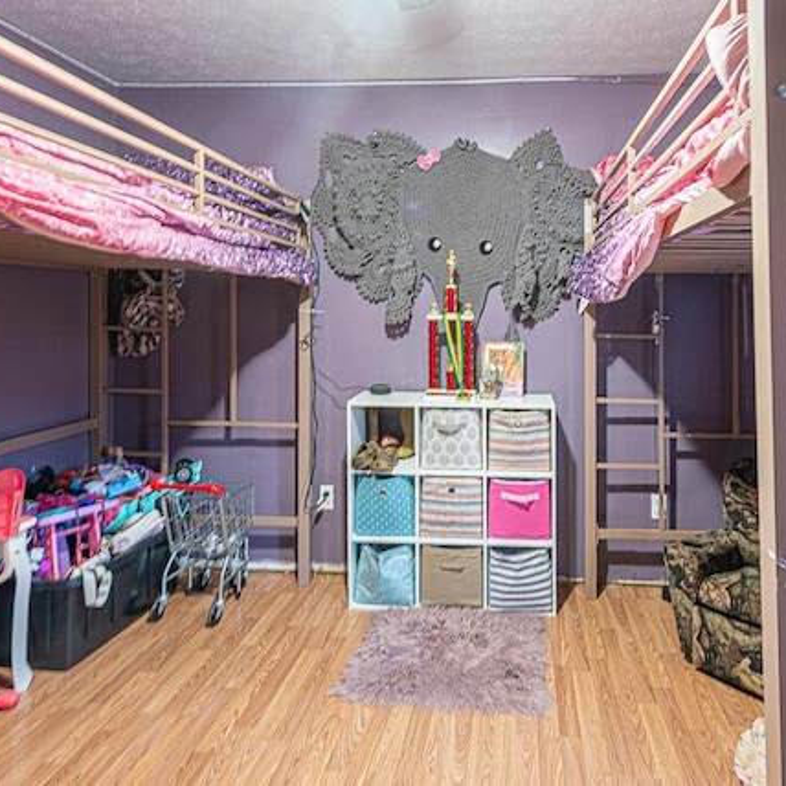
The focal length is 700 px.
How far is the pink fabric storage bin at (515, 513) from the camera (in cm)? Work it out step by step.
Edges: (487, 509), (552, 509)
Actual size: about 29.3 cm
Size in the image = 552 - 487 = 65 px
Distance from the camera = focal length * actual size / size in the image = 700 * 29.3 / 65 = 315.5 cm
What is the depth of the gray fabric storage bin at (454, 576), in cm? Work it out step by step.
Edges: (419, 576), (483, 576)
Actual size: about 29.6 cm
Size in the image = 483 - 419 = 64 px
Distance from the camera = focal length * actual size / size in the image = 700 * 29.6 / 64 = 323.8 cm
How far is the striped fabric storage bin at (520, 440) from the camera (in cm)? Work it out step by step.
Edges: (487, 439), (553, 439)
Actual size: about 29.6 cm
Size in the image = 553 - 487 = 66 px
Distance from the camera = focal length * actual size / size in the image = 700 * 29.6 / 66 = 313.9 cm
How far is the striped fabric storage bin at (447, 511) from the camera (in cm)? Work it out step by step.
Edges: (419, 507), (483, 507)
Actual size: about 29.7 cm
Size in the image = 483 - 419 = 64 px
Distance from the camera = focal length * actual size / size in the image = 700 * 29.7 / 64 = 324.8 cm
